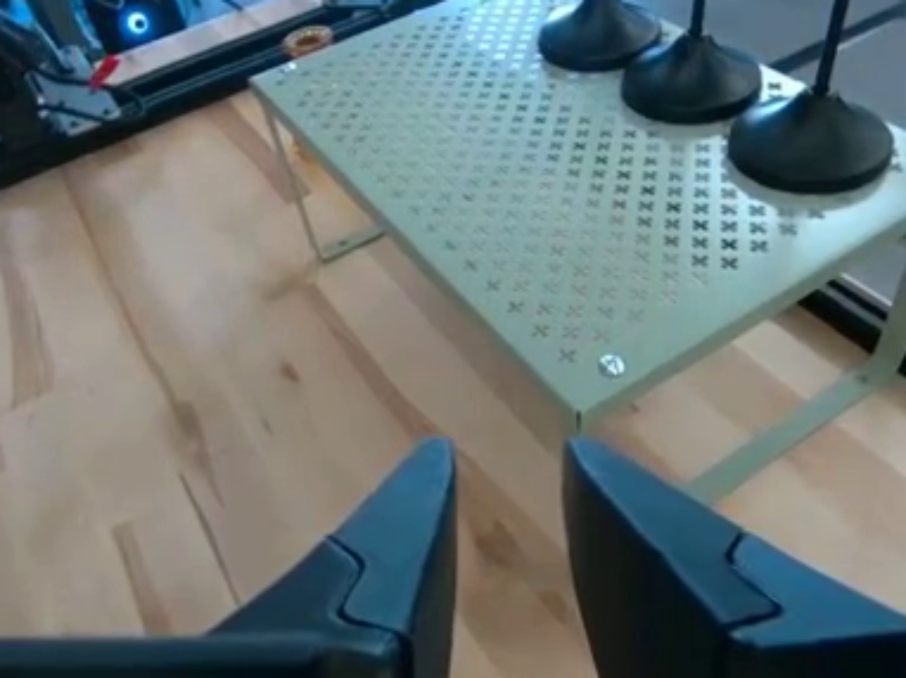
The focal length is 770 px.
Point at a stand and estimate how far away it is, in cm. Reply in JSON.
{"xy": [646, 190], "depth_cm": 33.6}
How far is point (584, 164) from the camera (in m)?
0.356
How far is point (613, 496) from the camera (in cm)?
8.5
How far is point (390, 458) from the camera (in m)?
0.427
